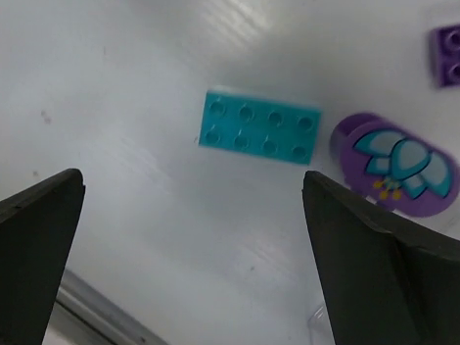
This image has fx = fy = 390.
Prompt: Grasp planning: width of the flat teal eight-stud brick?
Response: Around 3.0 centimeters

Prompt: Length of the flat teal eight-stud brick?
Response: Around 6.3 centimeters

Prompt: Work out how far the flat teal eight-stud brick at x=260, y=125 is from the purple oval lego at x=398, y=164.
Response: Around 7.2 centimeters

